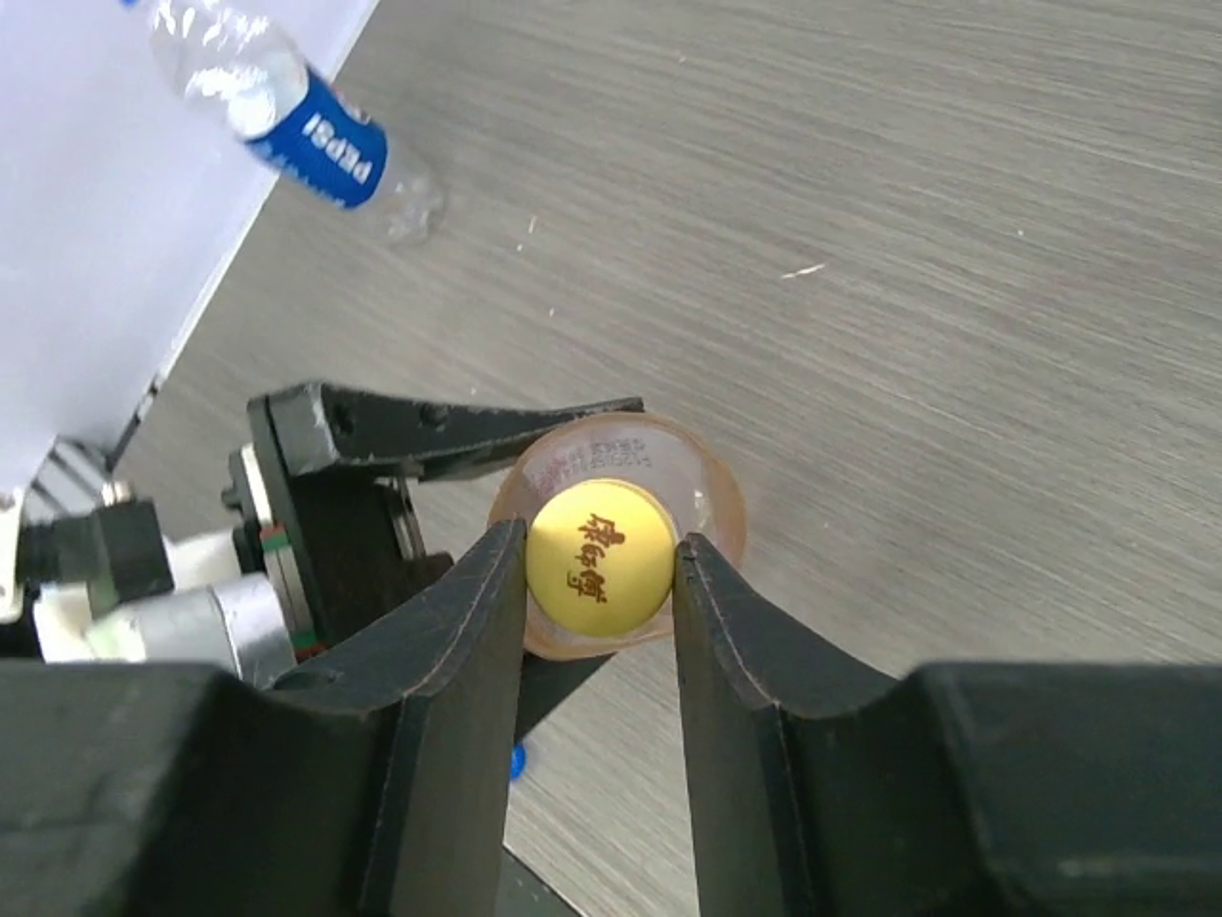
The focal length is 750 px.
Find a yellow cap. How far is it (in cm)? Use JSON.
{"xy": [600, 543], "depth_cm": 14.2}
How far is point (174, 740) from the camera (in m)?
0.036
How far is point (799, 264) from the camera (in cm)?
43.0
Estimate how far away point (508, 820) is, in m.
0.429
